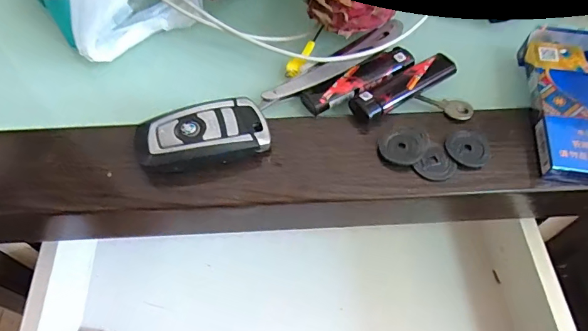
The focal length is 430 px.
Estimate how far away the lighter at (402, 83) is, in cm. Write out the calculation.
Opposite edges: (352, 113), (453, 62)
True size: about 7.3 cm
Apparent size = sqrt((453 - 352)^2 + (113 - 62)^2) = 113 px
Distance from the camera = focal length * true size / apparent size = 430 * 7.3 / 113 = 27.8 cm
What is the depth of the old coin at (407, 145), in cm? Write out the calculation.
Opposite edges: (377, 143), (430, 143)
True size: about 3.1 cm
Apparent size = 430 - 377 = 53 px
Distance from the camera = focal length * true size / apparent size = 430 * 3.1 / 53 = 25.2 cm
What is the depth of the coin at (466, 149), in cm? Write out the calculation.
Opposite edges: (444, 148), (489, 148)
True size: about 2.7 cm
Apparent size = 489 - 444 = 45 px
Distance from the camera = focal length * true size / apparent size = 430 * 2.7 / 45 = 25.8 cm
